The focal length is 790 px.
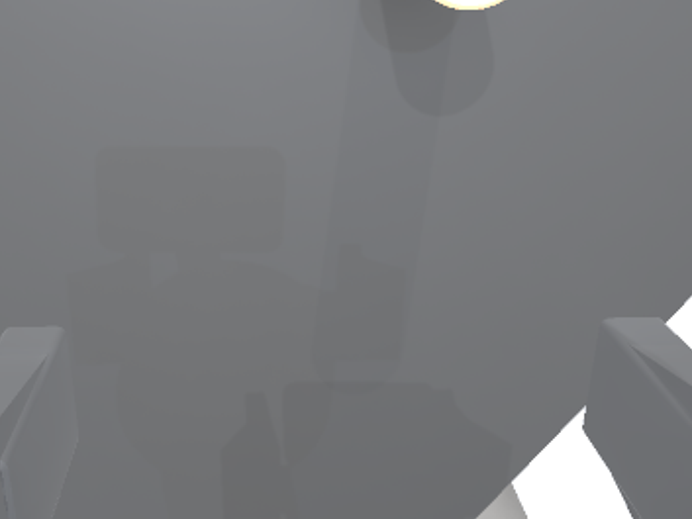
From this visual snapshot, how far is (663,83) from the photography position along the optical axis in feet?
1.082

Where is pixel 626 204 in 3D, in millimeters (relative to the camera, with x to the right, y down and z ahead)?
(118, -24, 351)

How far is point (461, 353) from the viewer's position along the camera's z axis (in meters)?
0.374

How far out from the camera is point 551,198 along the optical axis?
34.6 centimetres

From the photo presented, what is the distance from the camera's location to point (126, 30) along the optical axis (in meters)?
0.295

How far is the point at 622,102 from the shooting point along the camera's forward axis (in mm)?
331

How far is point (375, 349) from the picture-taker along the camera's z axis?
14.50 inches

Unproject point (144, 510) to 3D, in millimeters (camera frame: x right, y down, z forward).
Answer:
(-103, 128, 394)

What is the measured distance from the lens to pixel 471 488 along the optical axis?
40.9 cm

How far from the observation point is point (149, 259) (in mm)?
337

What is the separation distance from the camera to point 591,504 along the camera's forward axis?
143.3cm
